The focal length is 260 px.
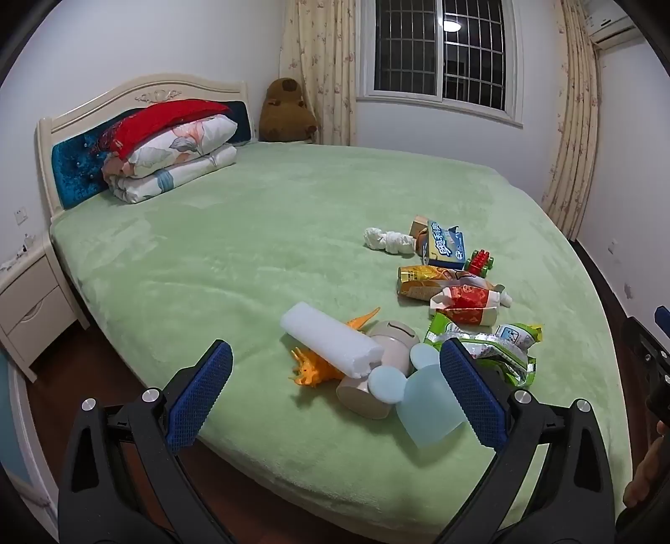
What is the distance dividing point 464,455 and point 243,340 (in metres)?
0.24

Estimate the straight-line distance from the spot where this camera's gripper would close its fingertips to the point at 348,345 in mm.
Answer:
59

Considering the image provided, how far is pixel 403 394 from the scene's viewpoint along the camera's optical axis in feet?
0.53

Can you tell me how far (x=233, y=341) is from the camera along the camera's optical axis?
0.26 m

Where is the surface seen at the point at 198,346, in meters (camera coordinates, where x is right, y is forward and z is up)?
(-0.156, 0.252, -0.084)

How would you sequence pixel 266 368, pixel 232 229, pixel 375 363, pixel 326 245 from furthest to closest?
pixel 232 229 > pixel 326 245 > pixel 266 368 > pixel 375 363

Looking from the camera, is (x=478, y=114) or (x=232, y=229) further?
(x=478, y=114)

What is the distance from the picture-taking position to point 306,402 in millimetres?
204

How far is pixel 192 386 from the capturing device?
70 mm

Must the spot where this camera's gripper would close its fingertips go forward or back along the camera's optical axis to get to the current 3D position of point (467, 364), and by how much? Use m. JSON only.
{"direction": "back", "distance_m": 0.046}

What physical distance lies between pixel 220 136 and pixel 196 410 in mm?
1374

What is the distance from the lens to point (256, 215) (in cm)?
58.2

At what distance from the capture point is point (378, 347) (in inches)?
7.08

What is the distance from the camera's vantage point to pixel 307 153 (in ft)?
4.53

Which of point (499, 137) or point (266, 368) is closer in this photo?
point (266, 368)

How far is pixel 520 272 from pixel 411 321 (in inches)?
10.23

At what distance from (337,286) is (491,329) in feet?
0.68

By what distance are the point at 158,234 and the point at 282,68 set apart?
8.175 feet

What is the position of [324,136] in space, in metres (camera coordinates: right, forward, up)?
(-0.118, 2.249, 1.311)

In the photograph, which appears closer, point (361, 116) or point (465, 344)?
point (465, 344)

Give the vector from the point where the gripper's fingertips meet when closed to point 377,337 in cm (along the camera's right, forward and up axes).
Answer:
(3.5, 8.2, -2.0)

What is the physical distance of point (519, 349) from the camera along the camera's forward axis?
190 millimetres

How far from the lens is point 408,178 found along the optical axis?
0.89 metres

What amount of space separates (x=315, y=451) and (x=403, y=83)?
9.128ft

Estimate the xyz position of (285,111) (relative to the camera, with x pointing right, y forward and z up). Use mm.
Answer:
(-470, 2004, 1480)

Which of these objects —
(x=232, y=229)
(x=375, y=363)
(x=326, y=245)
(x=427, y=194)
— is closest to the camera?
(x=375, y=363)

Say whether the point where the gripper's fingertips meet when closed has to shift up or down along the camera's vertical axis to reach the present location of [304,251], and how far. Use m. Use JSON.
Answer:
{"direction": "up", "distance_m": 0.069}
